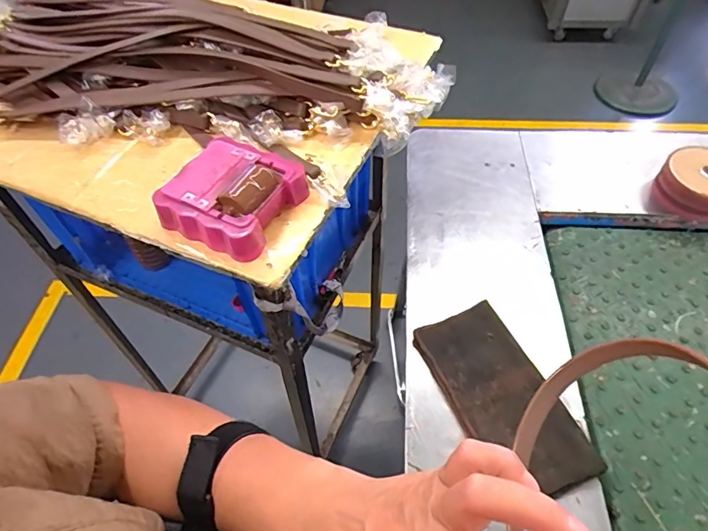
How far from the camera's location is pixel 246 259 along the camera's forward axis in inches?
16.32

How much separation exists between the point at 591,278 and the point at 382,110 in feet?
1.360

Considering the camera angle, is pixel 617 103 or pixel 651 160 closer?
pixel 651 160

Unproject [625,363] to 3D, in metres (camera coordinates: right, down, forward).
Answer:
(0.356, 0.128, 0.596)

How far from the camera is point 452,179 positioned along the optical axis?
0.786 m

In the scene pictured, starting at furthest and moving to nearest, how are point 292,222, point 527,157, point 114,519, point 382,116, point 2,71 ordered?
point 527,157
point 2,71
point 382,116
point 292,222
point 114,519

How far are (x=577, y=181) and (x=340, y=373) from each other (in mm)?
955

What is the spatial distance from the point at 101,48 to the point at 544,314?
0.665m

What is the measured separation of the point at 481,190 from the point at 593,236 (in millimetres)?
189

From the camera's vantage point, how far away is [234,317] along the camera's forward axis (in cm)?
76.5

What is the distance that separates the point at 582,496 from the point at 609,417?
0.124 m

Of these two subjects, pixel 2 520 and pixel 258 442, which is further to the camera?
pixel 258 442

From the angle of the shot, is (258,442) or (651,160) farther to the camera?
(651,160)

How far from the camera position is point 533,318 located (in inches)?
25.34

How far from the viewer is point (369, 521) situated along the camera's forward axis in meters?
0.233

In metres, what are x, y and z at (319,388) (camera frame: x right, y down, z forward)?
(-0.115, 0.406, 1.494)

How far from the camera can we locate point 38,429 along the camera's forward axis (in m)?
0.277

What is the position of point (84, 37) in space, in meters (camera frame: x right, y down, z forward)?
(-0.328, -0.277, 0.552)

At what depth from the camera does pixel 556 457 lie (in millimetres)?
496

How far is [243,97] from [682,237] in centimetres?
69.0

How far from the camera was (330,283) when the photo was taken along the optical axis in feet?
2.536

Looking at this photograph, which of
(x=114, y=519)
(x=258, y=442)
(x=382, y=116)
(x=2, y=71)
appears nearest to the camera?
(x=114, y=519)

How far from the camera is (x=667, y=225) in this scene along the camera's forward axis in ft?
2.386
